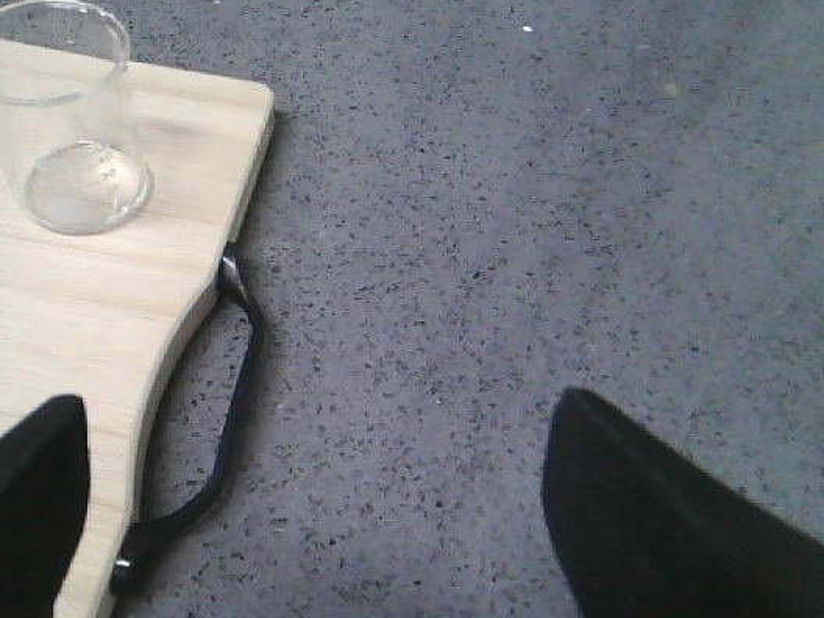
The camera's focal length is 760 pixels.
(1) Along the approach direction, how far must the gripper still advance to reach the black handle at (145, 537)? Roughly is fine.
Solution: 6 cm.
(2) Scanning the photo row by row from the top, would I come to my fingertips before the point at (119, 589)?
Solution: Yes.
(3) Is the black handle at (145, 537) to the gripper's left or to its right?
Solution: Left.
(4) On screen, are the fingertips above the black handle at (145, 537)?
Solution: Yes.
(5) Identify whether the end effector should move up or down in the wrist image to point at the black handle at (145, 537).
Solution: Down.
